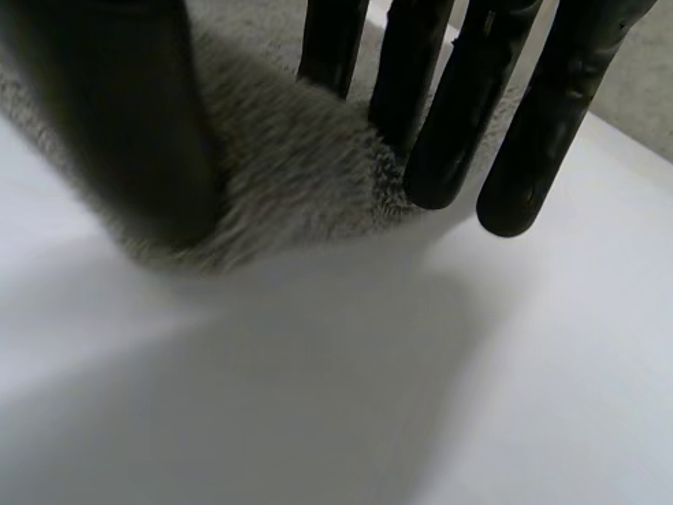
The scene depth at pixel <668, 490> is 237 mm.
Straight-line distance, pixel <668, 490> to pixel <588, 387>: 52 mm.
Pixel <185, 471> lies at roughly 179 mm from the camera.
The depth of pixel <251, 482> is 184 mm.
The camera is separated from pixel <84, 456> by 173 mm.
Measured from the camera, pixel <417, 355> is 243 mm away.
